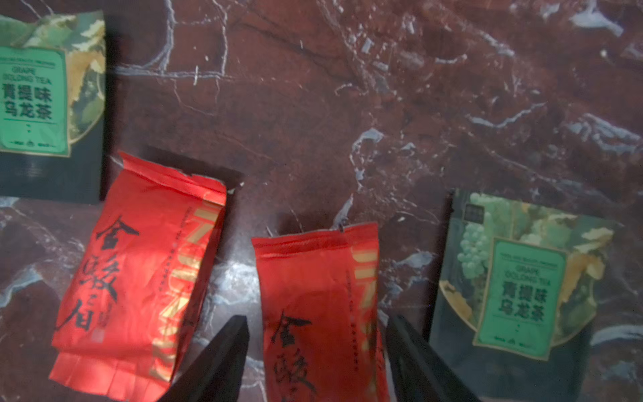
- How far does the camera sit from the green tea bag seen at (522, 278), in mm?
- Roughly 109 mm.
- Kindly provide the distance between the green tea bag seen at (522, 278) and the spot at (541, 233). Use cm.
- Roughly 2.3 cm.
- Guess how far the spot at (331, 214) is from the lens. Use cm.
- Roughly 11.7 cm.
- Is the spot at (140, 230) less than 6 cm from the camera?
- No.
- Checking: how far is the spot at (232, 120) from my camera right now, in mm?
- Roughly 118 mm.
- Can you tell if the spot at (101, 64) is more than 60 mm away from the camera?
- Yes.
